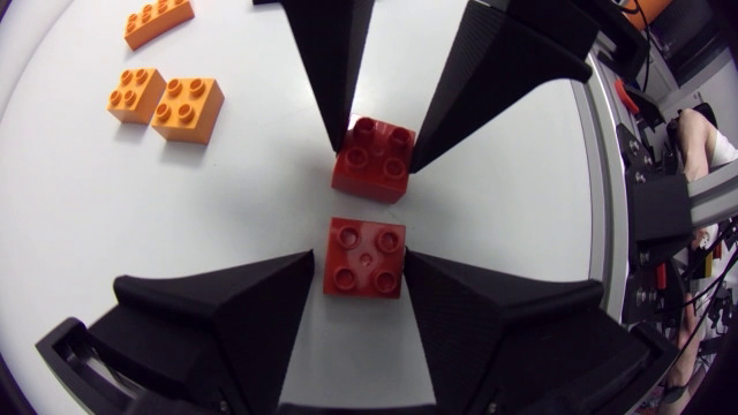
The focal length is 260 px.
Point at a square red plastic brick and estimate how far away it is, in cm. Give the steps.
Position in the image: (364, 255)
Opposite edges: (326, 255), (403, 263)
Span in pixels = sqrt((403 - 326)^2 + (263 - 255)^2) = 77 px
True span ≈ 3.1 cm
Distance = focal length * true span / span in pixels = 260 * 3.1 / 77 = 10.5 cm
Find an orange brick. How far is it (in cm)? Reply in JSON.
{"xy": [190, 103], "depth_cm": 10.6}
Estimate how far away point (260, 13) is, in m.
0.155
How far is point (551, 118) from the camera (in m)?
0.166
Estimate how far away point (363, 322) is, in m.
0.112
